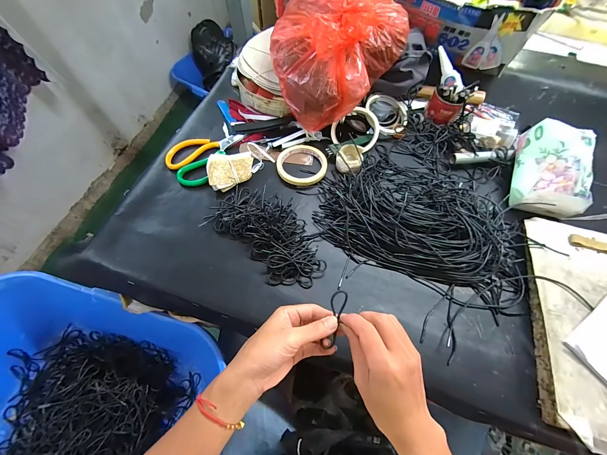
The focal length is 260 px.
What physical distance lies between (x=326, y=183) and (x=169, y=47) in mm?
1472

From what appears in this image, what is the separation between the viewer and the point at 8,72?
842 mm

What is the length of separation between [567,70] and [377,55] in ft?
1.45

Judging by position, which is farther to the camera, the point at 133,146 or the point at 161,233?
the point at 133,146

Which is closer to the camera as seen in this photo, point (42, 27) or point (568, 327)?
point (568, 327)

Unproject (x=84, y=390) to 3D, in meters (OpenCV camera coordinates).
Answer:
(-0.412, 0.307, 0.497)

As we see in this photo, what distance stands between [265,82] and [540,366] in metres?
0.64

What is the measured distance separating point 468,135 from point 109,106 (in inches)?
56.45

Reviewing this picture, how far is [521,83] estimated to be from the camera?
54.3 centimetres

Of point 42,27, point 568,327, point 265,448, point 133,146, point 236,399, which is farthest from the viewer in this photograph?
point 133,146

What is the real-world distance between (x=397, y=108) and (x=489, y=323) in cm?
43.7

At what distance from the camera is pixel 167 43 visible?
1.39 meters

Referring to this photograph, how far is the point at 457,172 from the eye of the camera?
0.51 metres

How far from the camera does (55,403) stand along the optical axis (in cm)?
47.8

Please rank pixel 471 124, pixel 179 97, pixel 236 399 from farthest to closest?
pixel 179 97, pixel 471 124, pixel 236 399

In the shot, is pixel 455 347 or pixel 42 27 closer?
pixel 455 347

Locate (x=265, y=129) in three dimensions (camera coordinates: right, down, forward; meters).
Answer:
(-0.078, -0.200, 0.538)

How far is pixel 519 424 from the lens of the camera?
1.090ft

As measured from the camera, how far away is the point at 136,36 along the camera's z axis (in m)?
1.22

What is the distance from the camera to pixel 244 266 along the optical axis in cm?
41.8

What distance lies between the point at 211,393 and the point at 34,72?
1225 millimetres

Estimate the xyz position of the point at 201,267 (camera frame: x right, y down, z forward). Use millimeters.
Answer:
(-163, 64, 423)

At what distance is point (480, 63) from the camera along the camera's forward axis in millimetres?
521
